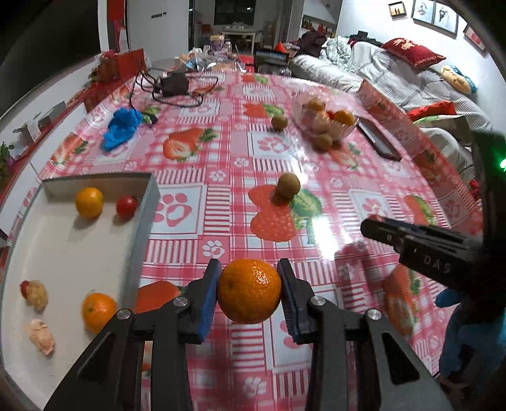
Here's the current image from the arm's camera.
How much jaw opening does the orange seen at 249,291 require (inches)? Best guess: 1.3in.
how far away is the orange seen at 249,291 from the camera in this shot
I need it in inches. Depth: 3.4in.
